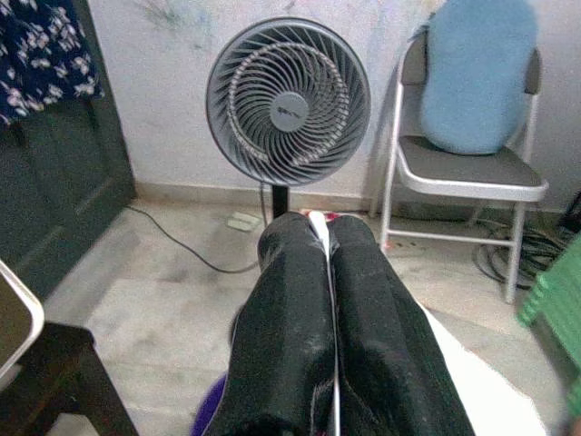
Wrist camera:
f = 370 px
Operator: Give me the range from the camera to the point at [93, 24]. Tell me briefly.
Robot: I'd estimate 118.0 cm.
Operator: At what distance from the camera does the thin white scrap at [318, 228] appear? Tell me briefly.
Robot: Looks like 9.1 cm.
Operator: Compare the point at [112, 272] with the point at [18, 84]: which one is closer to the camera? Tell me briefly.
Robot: Pretty sure it's the point at [18, 84].
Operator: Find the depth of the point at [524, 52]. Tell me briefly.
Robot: That's 97.4 cm.
